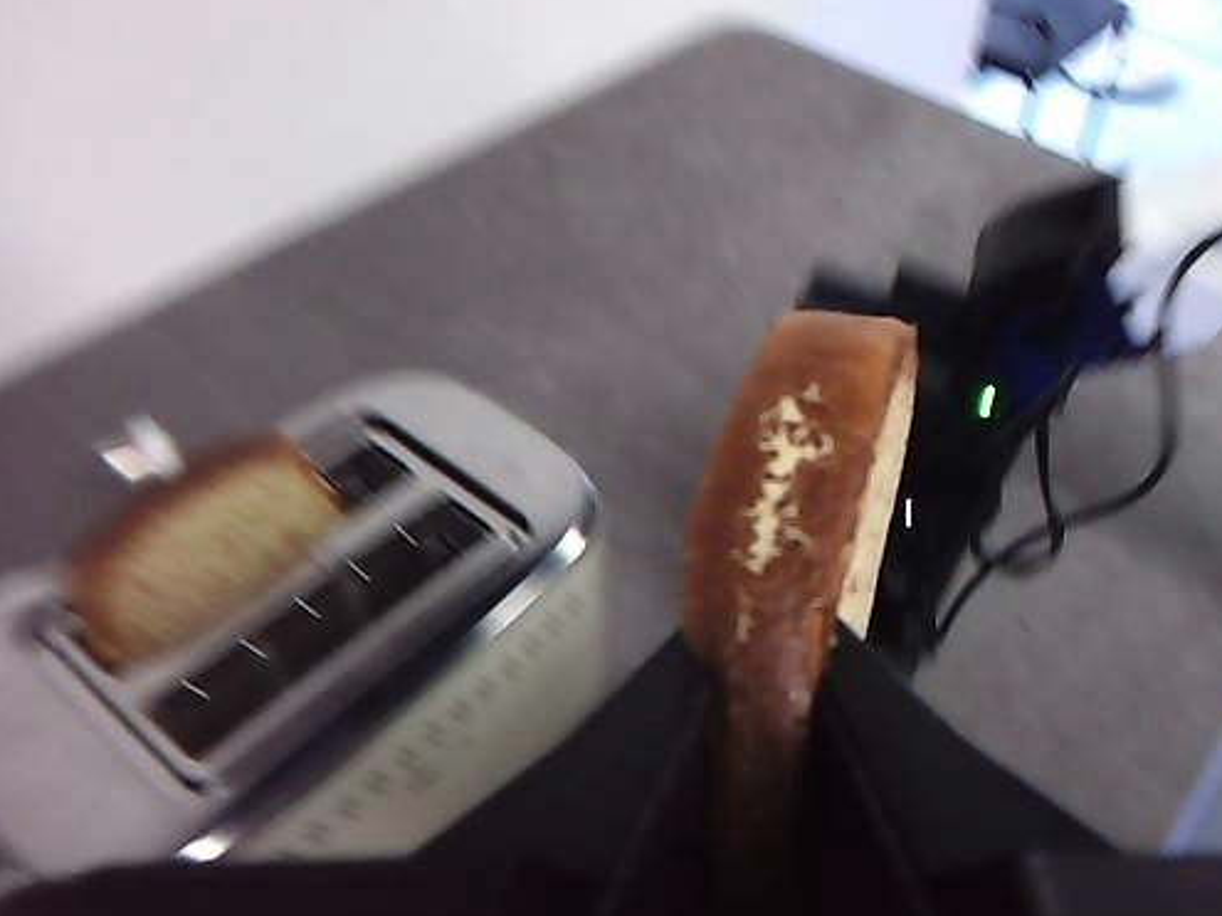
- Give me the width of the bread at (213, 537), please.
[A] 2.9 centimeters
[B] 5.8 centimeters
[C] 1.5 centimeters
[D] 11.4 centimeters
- B
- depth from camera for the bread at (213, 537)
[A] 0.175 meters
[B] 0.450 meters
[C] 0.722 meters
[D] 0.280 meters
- B
